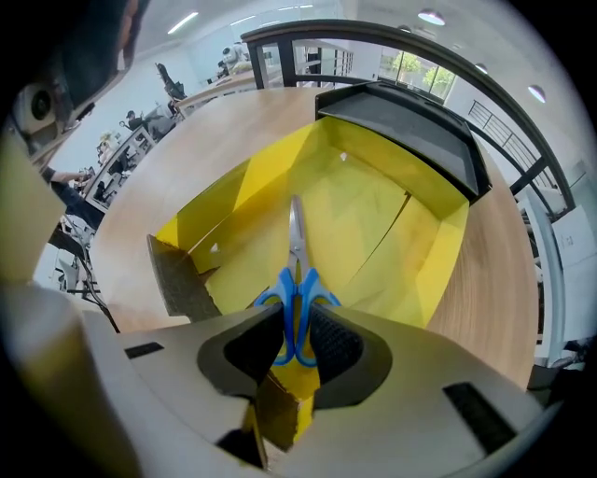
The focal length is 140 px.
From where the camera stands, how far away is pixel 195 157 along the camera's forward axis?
23.0 cm

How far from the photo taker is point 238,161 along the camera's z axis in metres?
0.204

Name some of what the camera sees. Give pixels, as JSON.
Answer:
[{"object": "sleeve", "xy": [401, 126]}, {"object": "tray", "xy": [374, 216]}]

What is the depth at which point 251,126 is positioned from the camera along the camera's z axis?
244 millimetres

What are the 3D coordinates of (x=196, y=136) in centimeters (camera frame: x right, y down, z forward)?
(-26.4, -25.6, 26.8)

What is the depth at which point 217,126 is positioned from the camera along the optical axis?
269 mm

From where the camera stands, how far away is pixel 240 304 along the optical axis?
0.136m

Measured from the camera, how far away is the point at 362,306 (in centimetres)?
13.0

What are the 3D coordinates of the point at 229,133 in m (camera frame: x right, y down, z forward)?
(-0.148, -0.219, 0.244)

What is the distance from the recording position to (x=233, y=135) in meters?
0.239

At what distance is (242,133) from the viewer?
0.776 ft
